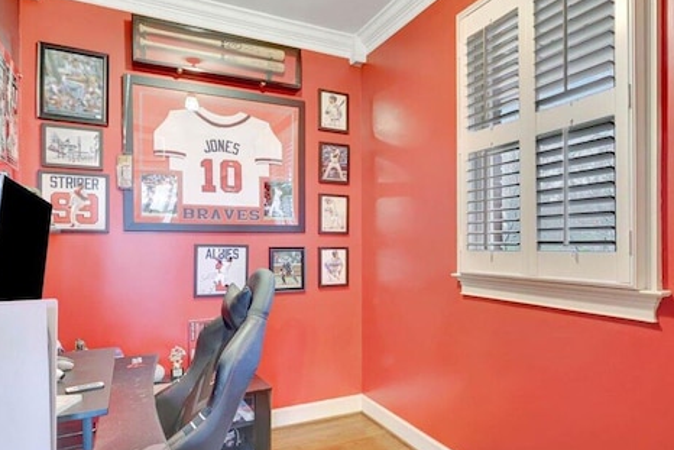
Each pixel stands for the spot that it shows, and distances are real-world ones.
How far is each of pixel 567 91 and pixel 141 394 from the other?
1.89 m

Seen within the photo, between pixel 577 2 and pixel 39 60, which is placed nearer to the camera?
pixel 577 2

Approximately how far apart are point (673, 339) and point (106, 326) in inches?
105

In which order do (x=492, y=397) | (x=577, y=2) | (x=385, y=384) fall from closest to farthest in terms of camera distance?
(x=577, y=2)
(x=492, y=397)
(x=385, y=384)

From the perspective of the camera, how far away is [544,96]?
5.60ft

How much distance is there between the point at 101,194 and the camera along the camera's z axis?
2.55 m

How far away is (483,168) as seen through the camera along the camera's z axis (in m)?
2.04

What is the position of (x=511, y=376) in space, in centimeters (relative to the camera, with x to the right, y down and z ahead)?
(78, 67, 191)

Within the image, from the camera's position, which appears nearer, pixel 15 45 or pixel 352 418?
pixel 15 45

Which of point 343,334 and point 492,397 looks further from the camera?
point 343,334

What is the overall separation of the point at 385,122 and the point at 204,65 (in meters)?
1.19

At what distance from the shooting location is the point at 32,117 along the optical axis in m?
2.43

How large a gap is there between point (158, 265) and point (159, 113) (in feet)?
2.99

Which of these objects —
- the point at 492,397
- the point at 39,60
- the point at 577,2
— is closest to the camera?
the point at 577,2

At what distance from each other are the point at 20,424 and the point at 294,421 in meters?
2.41

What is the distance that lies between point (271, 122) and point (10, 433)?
2400 millimetres

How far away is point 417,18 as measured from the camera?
101 inches

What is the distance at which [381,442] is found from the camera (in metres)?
2.67

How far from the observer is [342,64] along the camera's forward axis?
317 centimetres

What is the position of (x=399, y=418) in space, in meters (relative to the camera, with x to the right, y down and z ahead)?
(0.40, 1.20, 2.71)

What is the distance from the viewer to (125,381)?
5.53ft

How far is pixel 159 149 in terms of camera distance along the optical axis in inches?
105

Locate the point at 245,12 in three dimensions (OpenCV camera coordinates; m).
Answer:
(-0.58, -1.36, 2.80)
